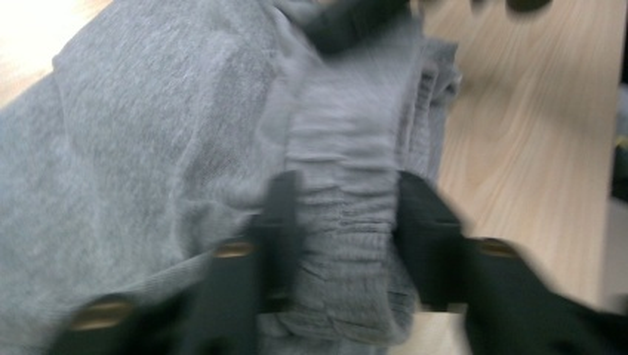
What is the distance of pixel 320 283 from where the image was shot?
88mm

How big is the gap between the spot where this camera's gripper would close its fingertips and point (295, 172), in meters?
0.024

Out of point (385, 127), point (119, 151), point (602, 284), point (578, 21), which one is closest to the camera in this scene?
point (385, 127)

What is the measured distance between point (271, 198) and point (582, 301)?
161 mm

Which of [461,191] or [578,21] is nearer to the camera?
[461,191]

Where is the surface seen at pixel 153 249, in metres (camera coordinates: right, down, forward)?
(-0.055, 0.024, 0.109)

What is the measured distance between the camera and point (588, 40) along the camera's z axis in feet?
0.884

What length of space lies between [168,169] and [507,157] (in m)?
0.183

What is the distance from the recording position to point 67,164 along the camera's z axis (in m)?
0.126

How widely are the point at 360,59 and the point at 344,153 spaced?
0.173 feet

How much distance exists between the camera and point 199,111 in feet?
0.492

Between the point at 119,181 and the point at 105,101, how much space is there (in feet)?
0.158

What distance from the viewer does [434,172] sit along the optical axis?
172 mm

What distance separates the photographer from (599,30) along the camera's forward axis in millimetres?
280

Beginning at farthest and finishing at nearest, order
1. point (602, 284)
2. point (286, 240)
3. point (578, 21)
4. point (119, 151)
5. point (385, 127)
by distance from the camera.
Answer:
point (578, 21), point (602, 284), point (119, 151), point (385, 127), point (286, 240)

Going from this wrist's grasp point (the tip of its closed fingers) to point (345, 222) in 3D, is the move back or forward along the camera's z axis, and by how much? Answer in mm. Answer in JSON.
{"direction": "back", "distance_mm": 25}

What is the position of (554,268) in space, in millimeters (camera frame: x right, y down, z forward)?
(119, 45, 158)

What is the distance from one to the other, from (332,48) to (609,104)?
23.8 cm

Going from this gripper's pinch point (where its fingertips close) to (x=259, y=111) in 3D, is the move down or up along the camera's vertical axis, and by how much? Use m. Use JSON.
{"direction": "up", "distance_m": 0.040}

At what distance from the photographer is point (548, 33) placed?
26.5 centimetres

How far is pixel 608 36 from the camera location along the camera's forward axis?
278 mm

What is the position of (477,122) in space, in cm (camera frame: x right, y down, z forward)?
(10.2, -3.5, 19.9)

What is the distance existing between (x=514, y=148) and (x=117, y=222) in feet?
0.688

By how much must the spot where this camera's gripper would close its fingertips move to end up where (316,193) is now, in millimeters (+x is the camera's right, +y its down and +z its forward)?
(-9, -3, -20)

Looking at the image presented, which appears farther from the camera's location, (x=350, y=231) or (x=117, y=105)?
(x=117, y=105)

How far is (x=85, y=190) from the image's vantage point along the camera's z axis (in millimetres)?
119

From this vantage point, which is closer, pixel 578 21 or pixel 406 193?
pixel 406 193
